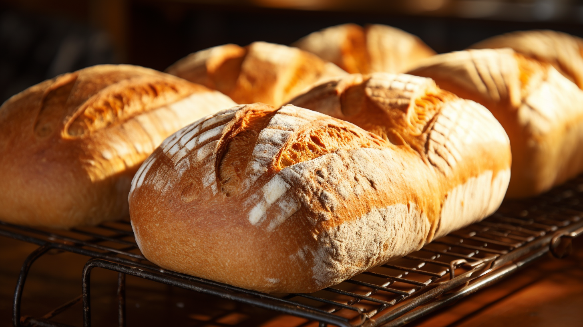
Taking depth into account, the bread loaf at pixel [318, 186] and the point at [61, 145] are 0.190 metres apart.
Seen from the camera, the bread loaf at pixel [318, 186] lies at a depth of 0.444 metres.
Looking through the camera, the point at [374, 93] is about 0.559 metres away.
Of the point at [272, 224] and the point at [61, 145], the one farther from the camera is the point at [61, 145].
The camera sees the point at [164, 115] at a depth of 0.606 metres.
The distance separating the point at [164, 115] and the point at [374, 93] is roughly 0.146 metres.
